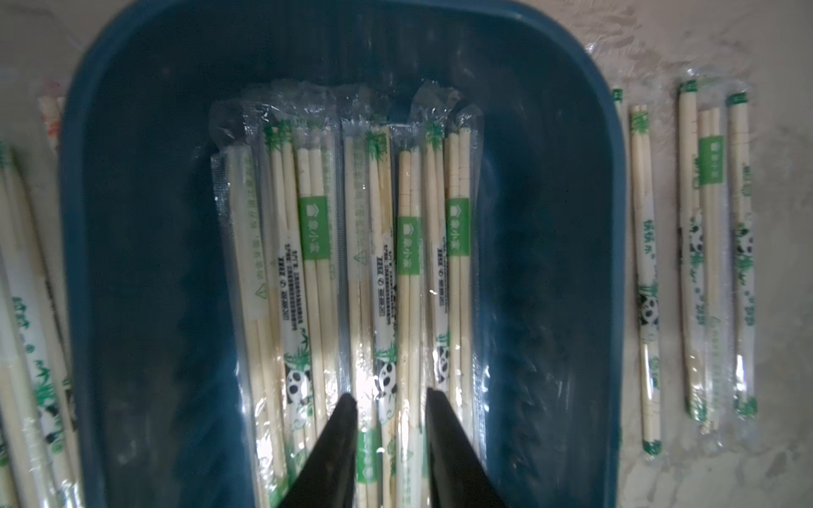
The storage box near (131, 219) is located 9.7 cm from the end effector's fingertips.
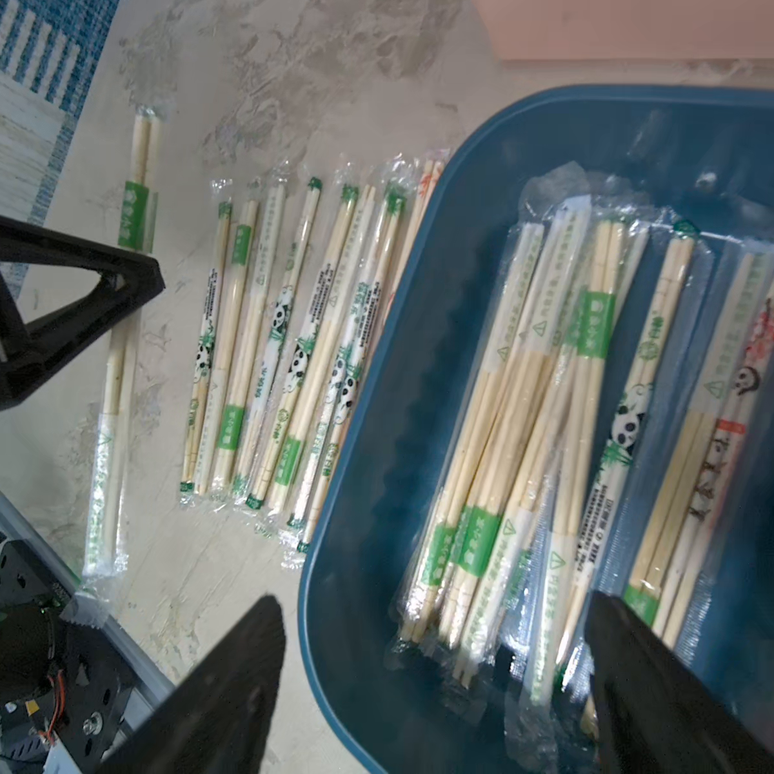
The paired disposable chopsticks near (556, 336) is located 14.1 cm from the end effector's fingertips.
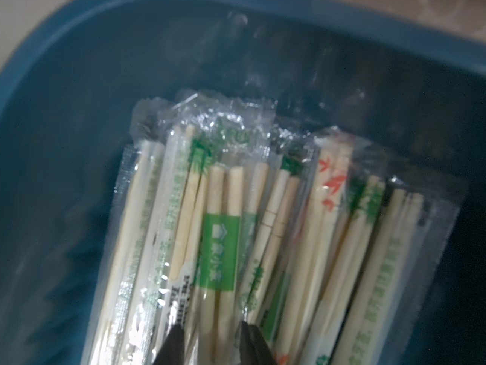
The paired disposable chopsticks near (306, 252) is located 4.9 cm from the end effector's fingertips.
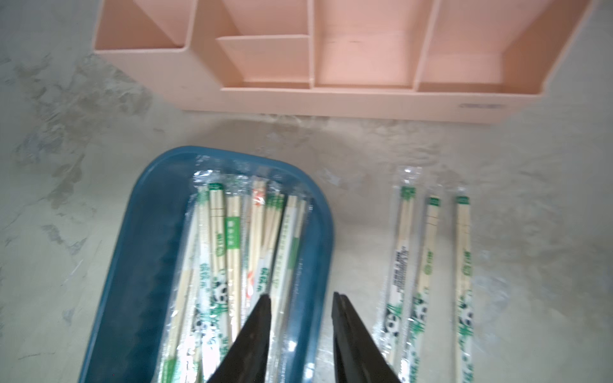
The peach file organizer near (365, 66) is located 18.8 cm from the end effector's fingertips.
